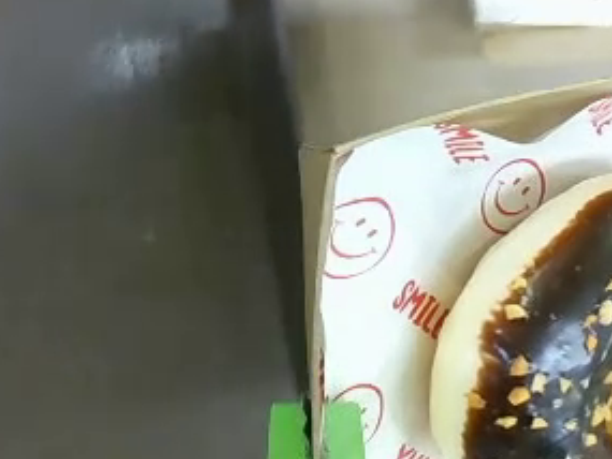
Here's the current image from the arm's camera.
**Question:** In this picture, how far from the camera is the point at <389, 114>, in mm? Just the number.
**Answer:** 318

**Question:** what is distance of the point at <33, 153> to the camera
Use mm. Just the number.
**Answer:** 295

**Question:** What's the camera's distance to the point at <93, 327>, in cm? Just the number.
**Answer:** 32.0

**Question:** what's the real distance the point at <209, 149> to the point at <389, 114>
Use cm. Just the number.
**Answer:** 7.6

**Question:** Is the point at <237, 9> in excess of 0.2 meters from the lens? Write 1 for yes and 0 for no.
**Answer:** 1

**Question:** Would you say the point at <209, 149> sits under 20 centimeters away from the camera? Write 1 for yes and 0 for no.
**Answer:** 0

